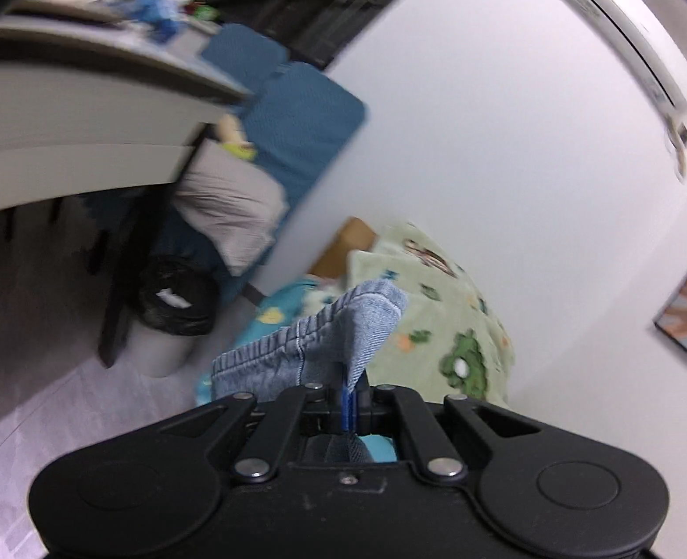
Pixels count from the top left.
[INFO] d(the surface at 485,52, the surface at 160,277) (centimetres): 123.8
[INFO] the surface at 348,164 distance from viewpoint (centimetres): 107.2
[INFO] depth reading for the surface at 160,277 (centimetres): 72.0
[INFO] est. distance the surface at 132,309 to the surface at 338,226 (centimetres): 73.3
